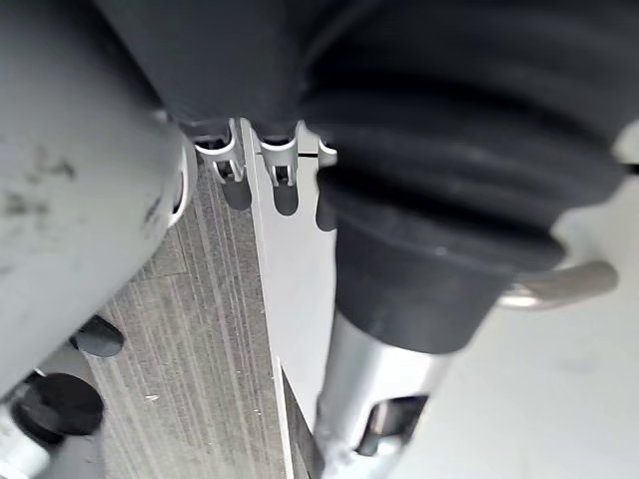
Distance of the silver cabinet handle @ (x=559, y=283) from the lens in centimeters? Roughly is fine.
Answer: 9 cm
depth from camera for point (x=559, y=381)
Report lengths in centimeters. Roughly is fine.
Answer: 10 cm
Quick check: how far is point (x=392, y=377) from the silver cabinet handle @ (x=559, y=283) in centimeters? Roughly is fine.
Answer: 6 cm
Estimate the camera's range to point (x=348, y=432). Report lengths in centimeters. Roughly is fine.
Answer: 7 cm
Range to point (x=114, y=180) in centimeters? Roughly is fine.
Answer: 7 cm
